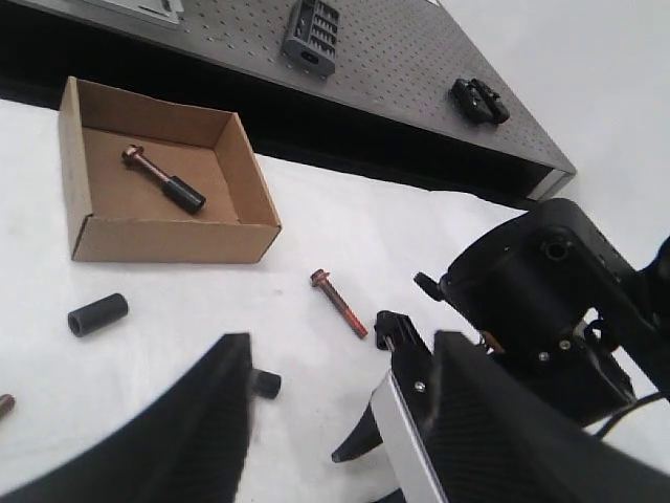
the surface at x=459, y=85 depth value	84.9 centimetres
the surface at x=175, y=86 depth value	53.4 centimetres
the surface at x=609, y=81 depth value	89.8 centimetres
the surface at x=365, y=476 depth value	37.2 centimetres
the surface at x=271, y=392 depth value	36.3 centimetres
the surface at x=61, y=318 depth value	33.3 centimetres
